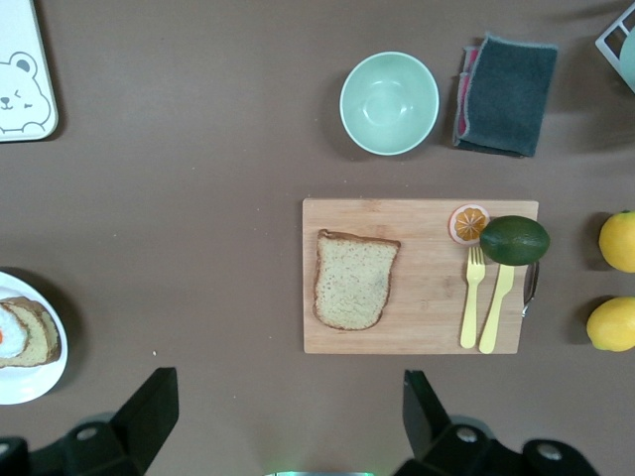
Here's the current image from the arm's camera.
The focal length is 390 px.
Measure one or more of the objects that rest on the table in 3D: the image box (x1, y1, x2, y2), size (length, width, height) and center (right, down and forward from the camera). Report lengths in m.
1. dark green cloth: [454, 35, 558, 157]; [0.141, 0.108, 0.037]; [0.244, -0.182, 0.493] m
2. mint green bowl: [339, 52, 439, 156]; [0.119, 0.117, 0.047]; [0.088, -0.169, 0.494] m

